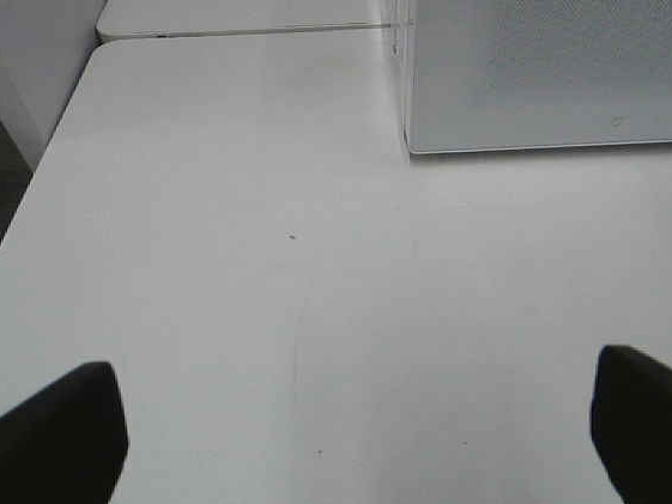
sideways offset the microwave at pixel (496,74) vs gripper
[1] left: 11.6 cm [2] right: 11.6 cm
2
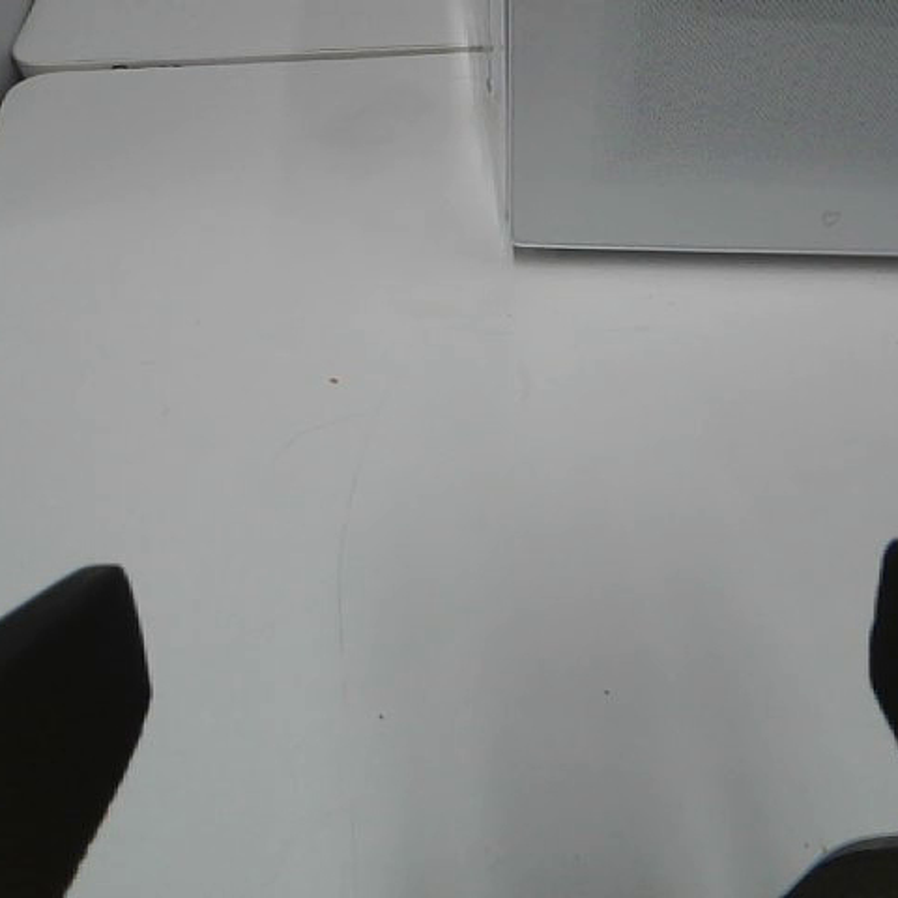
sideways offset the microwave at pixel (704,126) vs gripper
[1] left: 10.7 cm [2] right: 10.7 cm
2
